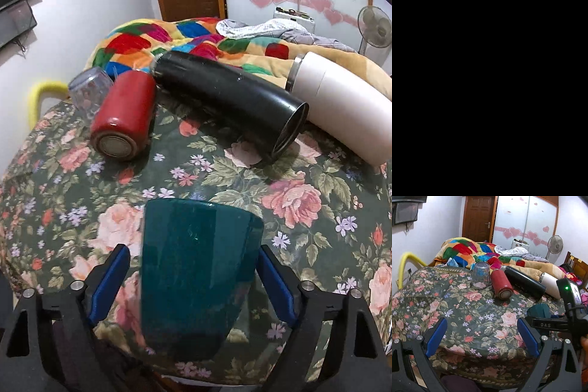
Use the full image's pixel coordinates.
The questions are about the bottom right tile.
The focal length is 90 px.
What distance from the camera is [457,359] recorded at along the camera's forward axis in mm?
210

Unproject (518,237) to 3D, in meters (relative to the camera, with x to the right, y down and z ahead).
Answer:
(0.682, -1.264, 1.744)

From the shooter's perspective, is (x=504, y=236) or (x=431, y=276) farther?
(x=504, y=236)

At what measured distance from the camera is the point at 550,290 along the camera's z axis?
1.100 ft

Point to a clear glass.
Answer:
(481, 276)

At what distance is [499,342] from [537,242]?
231.2cm

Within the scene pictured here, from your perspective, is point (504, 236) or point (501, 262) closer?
point (501, 262)

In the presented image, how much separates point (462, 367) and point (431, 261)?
5.672 ft

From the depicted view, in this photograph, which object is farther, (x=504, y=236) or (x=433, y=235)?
(x=504, y=236)

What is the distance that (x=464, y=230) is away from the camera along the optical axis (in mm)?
2172

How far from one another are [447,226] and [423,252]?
0.94 meters

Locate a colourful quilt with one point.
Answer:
(466,250)

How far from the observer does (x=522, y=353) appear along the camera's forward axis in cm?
18.2

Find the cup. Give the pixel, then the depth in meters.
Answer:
(540, 309), 0.211 meters

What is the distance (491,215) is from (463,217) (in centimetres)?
79.0

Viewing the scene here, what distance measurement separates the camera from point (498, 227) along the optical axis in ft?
5.44

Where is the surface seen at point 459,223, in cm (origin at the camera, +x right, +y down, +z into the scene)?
(-83.0, -206.2, 203.4)

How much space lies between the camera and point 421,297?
0.28 meters

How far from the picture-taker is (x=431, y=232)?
108.4cm

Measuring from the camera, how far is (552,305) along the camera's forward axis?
324 mm
